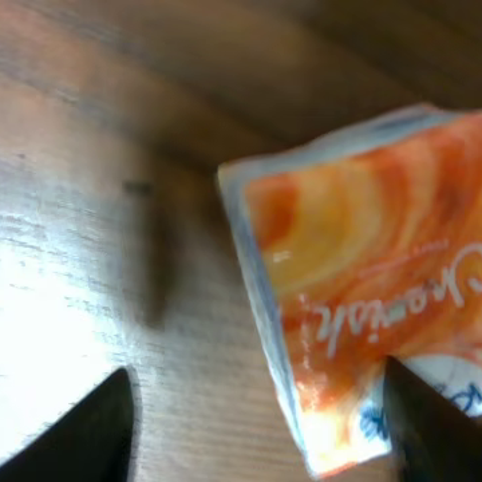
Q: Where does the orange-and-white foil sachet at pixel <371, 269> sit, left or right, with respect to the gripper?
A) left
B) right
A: B) right
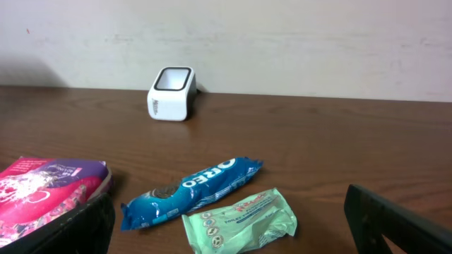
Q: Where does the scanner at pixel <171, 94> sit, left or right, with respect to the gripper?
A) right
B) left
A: B) left
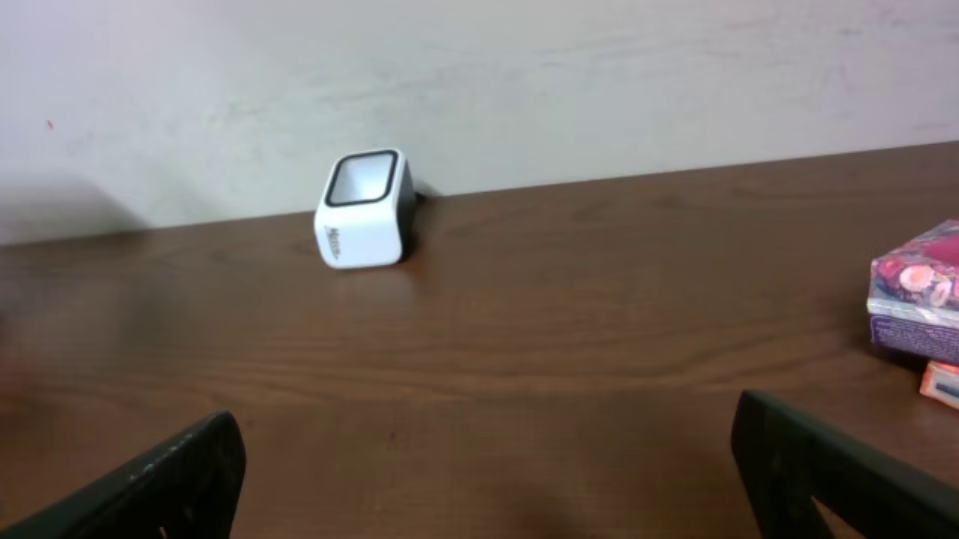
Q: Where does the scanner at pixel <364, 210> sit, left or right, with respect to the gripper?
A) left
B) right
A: A) left
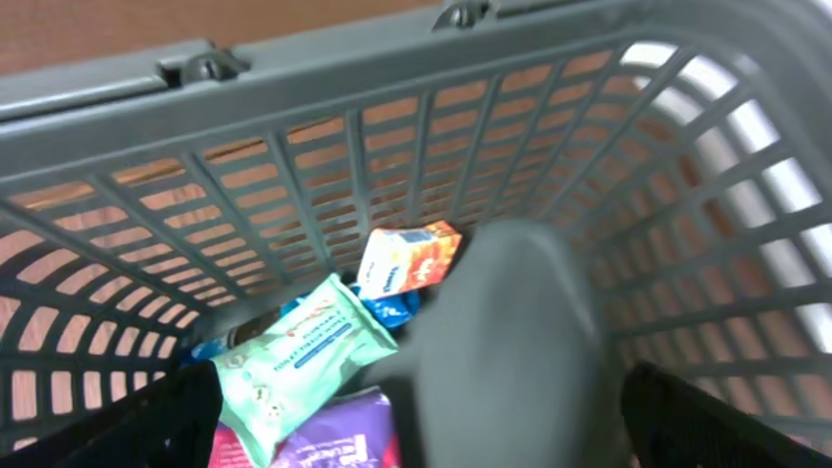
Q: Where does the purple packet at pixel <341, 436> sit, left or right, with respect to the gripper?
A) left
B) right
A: A) left
